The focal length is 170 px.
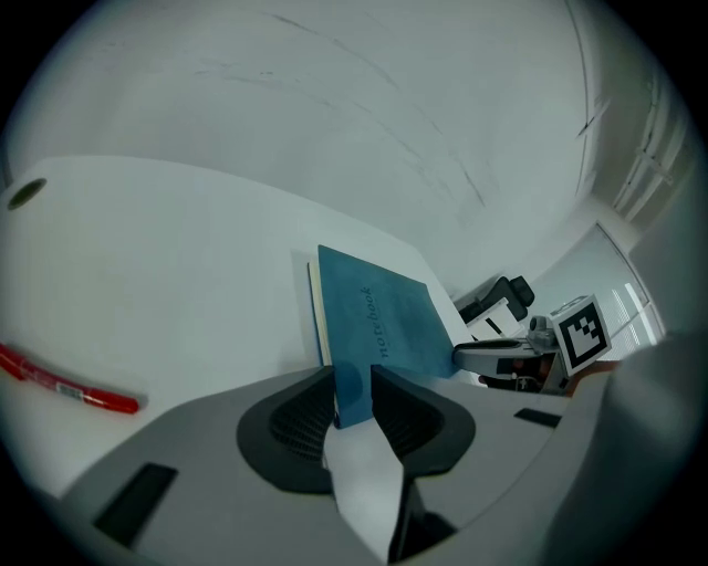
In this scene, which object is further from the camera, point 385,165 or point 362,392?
point 385,165

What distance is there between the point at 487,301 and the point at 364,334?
197.5 cm

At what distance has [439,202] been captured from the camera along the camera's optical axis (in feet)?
1.956

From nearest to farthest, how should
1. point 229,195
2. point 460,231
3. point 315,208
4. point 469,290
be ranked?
point 229,195, point 315,208, point 460,231, point 469,290

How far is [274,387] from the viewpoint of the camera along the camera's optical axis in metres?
0.070

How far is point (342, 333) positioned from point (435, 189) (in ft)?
2.154

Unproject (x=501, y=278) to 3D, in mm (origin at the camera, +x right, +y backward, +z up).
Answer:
(1576, -1427, 65)

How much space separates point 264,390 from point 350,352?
6.6 centimetres

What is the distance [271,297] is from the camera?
0.133 meters

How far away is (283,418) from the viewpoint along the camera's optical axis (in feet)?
0.173

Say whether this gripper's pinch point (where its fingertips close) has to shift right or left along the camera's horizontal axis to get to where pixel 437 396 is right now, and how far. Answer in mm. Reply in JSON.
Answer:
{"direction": "right", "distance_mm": 28}

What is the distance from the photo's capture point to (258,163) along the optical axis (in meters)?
0.331

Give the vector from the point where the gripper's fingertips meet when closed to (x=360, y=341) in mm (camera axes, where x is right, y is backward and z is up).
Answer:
(-2, -16, 9)

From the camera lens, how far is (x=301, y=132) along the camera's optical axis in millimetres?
309

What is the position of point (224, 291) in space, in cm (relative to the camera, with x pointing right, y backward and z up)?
(-10.0, -11.1, -0.6)

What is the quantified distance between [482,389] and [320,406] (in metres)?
0.081

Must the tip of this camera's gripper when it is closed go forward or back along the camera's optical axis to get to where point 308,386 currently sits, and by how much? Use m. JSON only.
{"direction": "back", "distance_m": 0.037}

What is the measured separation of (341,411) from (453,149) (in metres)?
0.719

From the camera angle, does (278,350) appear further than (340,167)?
No

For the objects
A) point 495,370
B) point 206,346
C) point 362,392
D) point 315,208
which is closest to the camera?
point 206,346

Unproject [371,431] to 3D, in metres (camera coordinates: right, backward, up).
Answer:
(0.014, -0.105, -0.115)

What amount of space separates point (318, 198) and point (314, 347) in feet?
1.505

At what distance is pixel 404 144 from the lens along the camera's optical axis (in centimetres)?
39.1

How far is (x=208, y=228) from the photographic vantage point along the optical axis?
13.2 centimetres

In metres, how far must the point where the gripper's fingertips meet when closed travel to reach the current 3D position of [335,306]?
0.046

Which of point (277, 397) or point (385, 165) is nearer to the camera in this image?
point (277, 397)

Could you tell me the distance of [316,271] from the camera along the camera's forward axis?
0.598 ft
